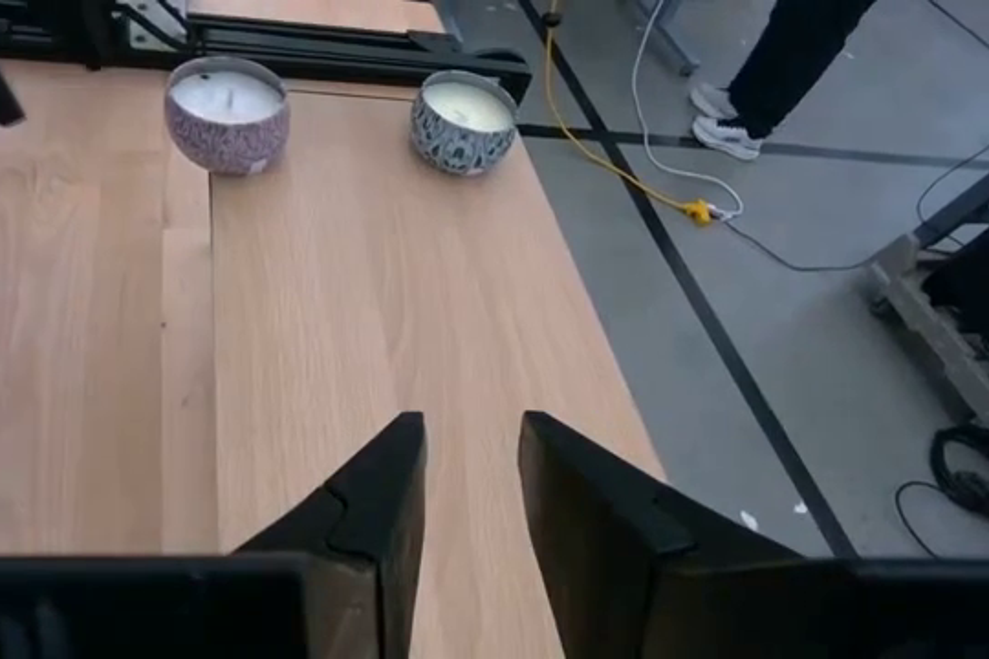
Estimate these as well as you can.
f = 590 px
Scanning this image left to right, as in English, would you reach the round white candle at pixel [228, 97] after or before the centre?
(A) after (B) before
B
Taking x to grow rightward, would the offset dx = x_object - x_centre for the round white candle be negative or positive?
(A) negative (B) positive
A
